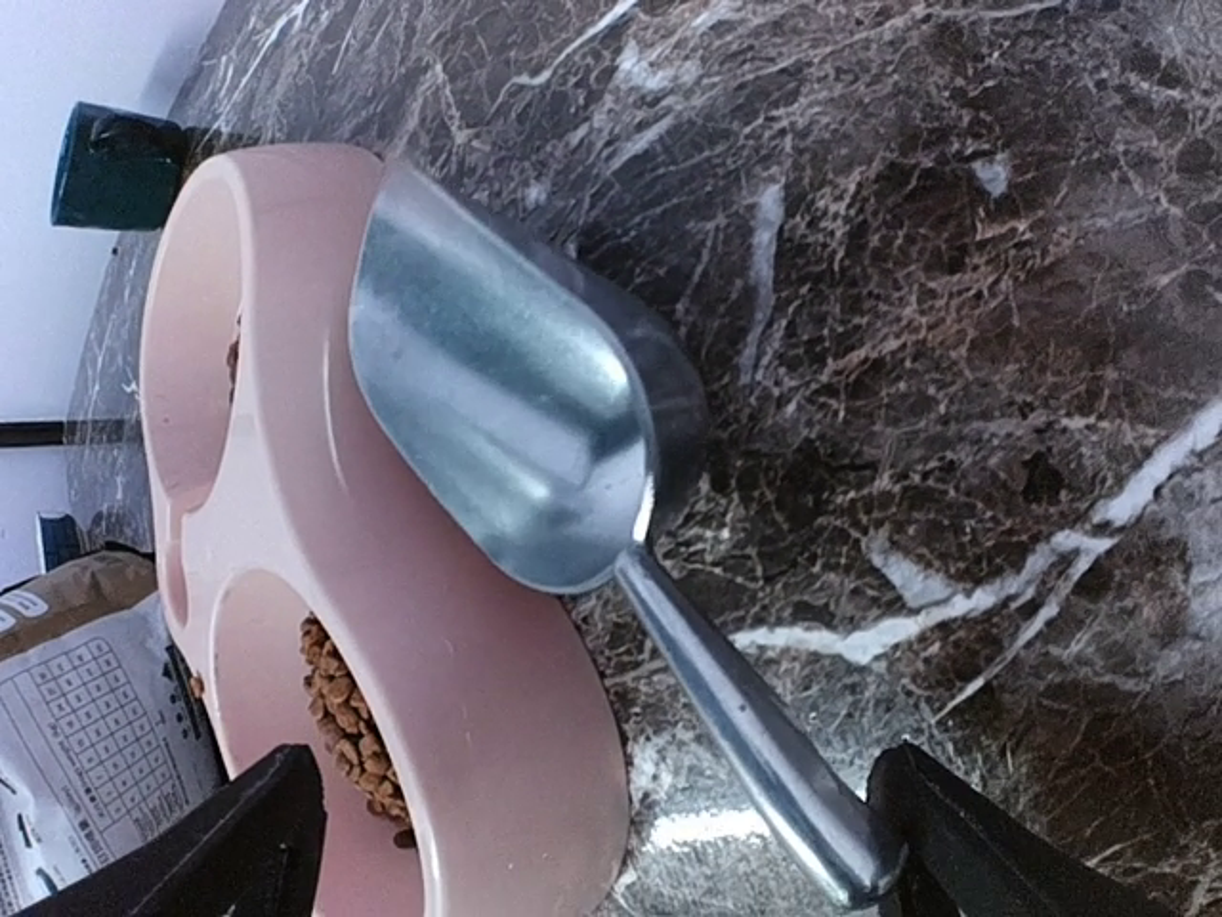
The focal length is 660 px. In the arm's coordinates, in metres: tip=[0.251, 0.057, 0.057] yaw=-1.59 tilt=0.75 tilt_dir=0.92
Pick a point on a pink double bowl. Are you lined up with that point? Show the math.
Pink double bowl: at (291, 514)
Spot straight below the gripper: (735, 693)
Offset right in the picture ~ -0.094 m
Offset up in the picture ~ 0.037 m
Picture right, in the arm's axes = (cos(yaw), sin(yaw)) = (cos(-1.59), sin(-1.59)) = (-0.019, -1.000)
Picture up, in the arm's axes = (-sin(yaw), cos(yaw)) = (1.000, -0.019)
Move = offset right * picture right + offset up * picture up = -0.094 * (-0.019, -1.000) + 0.037 * (1.000, -0.019) = (0.039, 0.093) m
Target = tip + move = (0.251, 0.057) + (0.039, 0.093) = (0.290, 0.150) m
Distance to move = sqrt(0.039**2 + 0.093**2) = 0.101 m
Lined up (within 0.02 m)? 0.101 >= 0.02, so no
